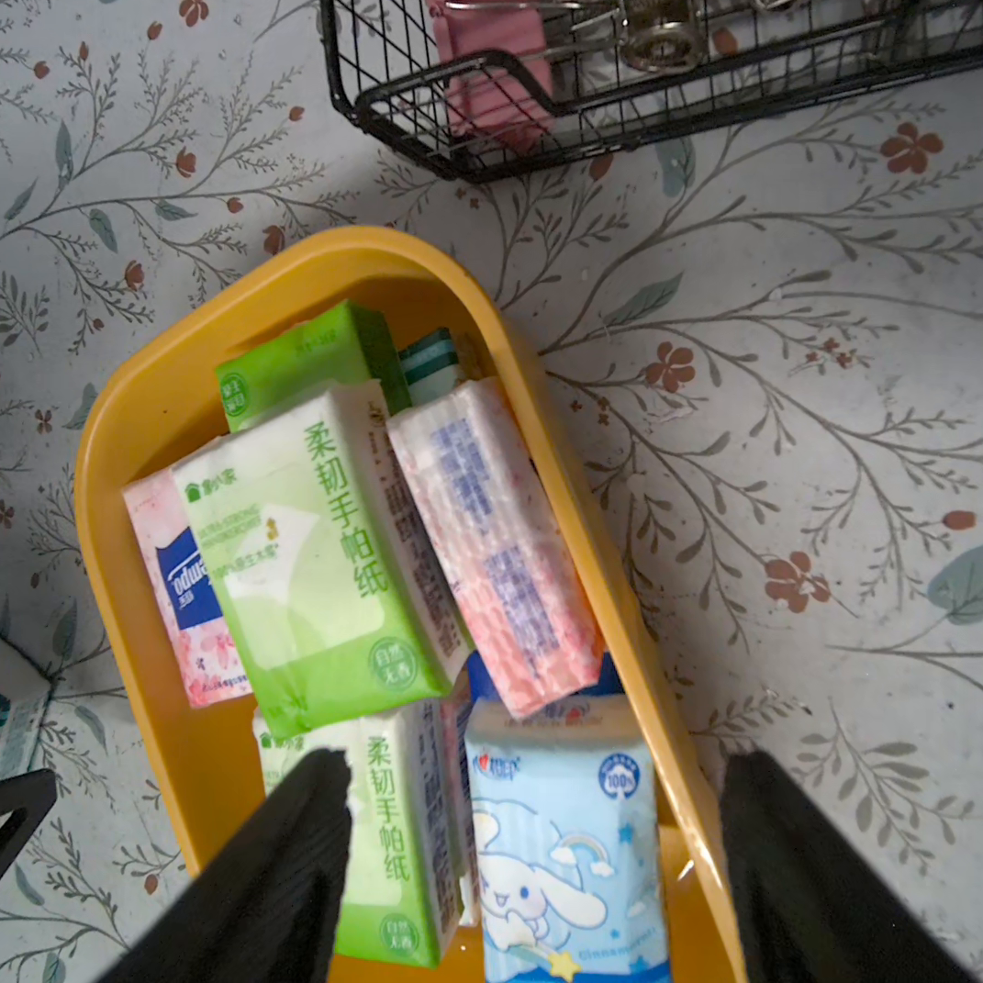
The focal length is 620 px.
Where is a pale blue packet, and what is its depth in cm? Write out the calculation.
Position in the image: (561, 768)
Endpoints: (477, 854), (657, 839)
Span in pixels = √((657 − 477)² + (854 − 839)²) = 181 px
Actual span ≈ 5.0 cm
Depth = focal length × actual span / span in pixels = 620 × 5.0 / 181 = 17.1 cm
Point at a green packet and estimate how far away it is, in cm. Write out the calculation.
Position in the image: (334, 347)
Endpoints: (221, 399), (395, 350)
Span in pixels = √((395 − 221)² + (399 − 350)²) = 181 px
Actual span ≈ 5.7 cm
Depth = focal length × actual span / span in pixels = 620 × 5.7 / 181 = 19.5 cm
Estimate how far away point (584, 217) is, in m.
0.220
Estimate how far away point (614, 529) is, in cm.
22.3
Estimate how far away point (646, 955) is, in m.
0.166
